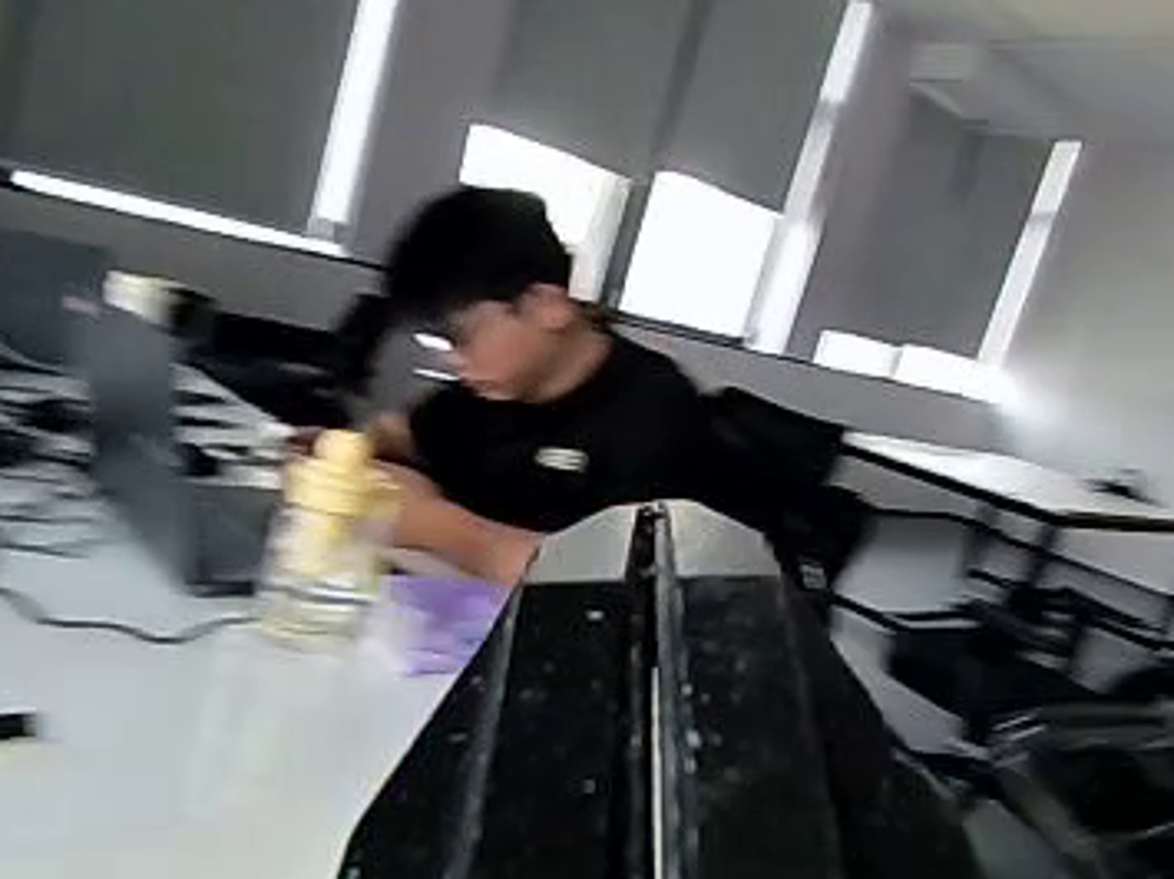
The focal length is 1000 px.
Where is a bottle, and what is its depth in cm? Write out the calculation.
Position in the image: (338, 510)
Endpoints: (312, 644), (344, 431)
Apparent size = √((344 − 312)² + (644 − 431)²) = 215 px
Physical size ≈ 18.5 cm
Distance = focal length × physical size ÷ apparent size = 1000 × 18.5 ÷ 215 = 86.0 cm
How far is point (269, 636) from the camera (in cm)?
85.4
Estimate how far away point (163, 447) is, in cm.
90.8
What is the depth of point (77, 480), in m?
1.105
